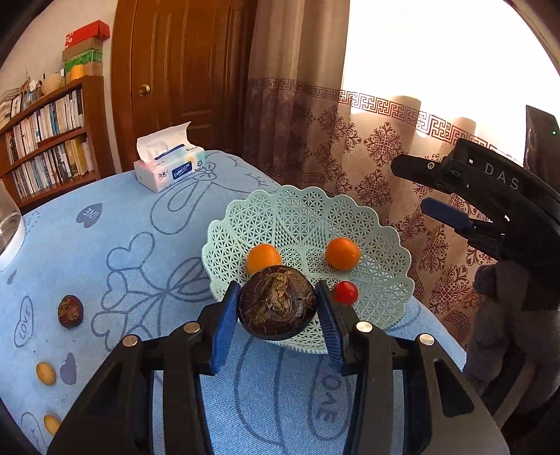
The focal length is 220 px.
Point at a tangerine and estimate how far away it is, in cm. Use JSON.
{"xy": [263, 256], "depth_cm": 21.6}
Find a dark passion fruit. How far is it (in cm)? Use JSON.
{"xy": [277, 305], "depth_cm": 10.0}
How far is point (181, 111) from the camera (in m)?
1.003
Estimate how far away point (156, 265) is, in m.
0.230
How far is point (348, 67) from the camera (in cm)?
52.7
